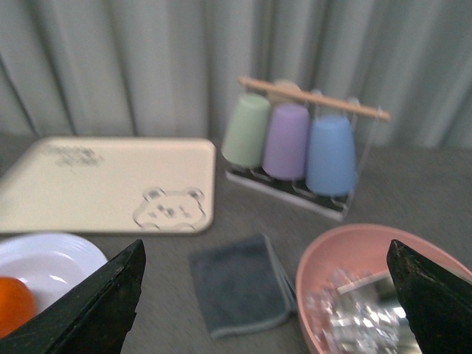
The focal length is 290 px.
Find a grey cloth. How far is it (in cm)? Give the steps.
Pixel: (240, 290)
Opposite edges: (230, 242), (255, 331)
Apparent size = √((255 − 230)² + (331 − 242)²) = 92 px
True size ≈ 12.7 cm
Depth = focal length × true size ÷ apparent size = 290 × 12.7 ÷ 92 = 40.0 cm
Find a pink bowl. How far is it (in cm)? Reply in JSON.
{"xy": [339, 252], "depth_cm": 36.4}
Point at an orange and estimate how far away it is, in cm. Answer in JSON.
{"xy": [12, 306], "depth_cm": 31.1}
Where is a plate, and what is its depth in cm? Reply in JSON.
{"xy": [60, 259], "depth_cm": 39.5}
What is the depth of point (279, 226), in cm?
48.1
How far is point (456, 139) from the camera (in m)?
0.713
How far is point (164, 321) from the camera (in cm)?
35.1
